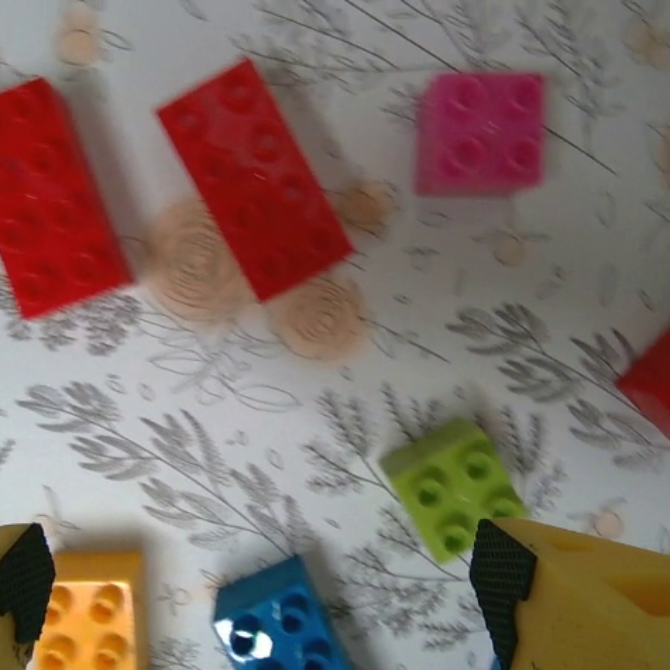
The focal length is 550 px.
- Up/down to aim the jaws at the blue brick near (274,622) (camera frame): Down.
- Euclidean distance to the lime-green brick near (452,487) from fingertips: 0.09 m.
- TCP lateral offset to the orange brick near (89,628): Left: 0.05 m.
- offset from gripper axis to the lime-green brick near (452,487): Right: 0.06 m, then down: 0.04 m.
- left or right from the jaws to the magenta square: Right.
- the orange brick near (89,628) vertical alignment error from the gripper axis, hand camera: Down: 0.08 m.
